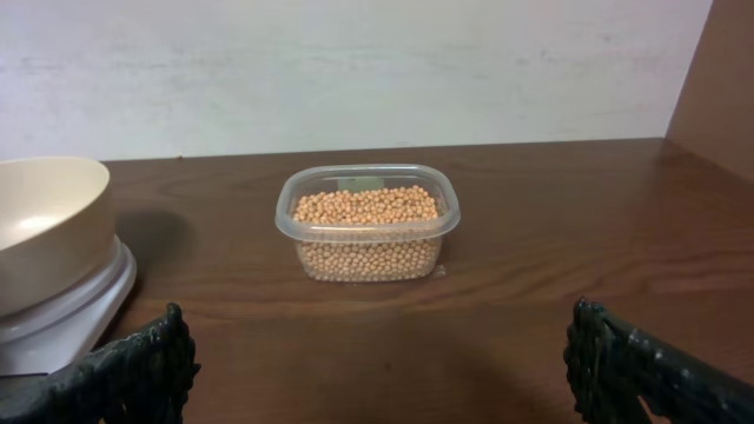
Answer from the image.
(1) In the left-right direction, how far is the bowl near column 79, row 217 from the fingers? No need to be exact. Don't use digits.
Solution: left: two hundred ten millimetres
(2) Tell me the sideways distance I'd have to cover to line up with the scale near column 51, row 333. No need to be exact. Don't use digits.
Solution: left: two hundred thirty-six millimetres
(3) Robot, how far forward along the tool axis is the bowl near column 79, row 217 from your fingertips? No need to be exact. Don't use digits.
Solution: one hundred sixty-nine millimetres
